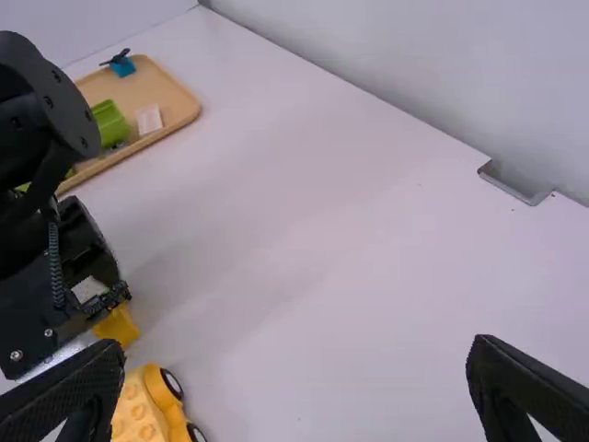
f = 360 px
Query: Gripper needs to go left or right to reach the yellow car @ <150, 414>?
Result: Left.
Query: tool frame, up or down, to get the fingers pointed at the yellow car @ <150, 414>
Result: Down.
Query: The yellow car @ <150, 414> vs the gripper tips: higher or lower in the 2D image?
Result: Lower.
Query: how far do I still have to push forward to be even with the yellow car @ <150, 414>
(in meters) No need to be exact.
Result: 0.09 meters.
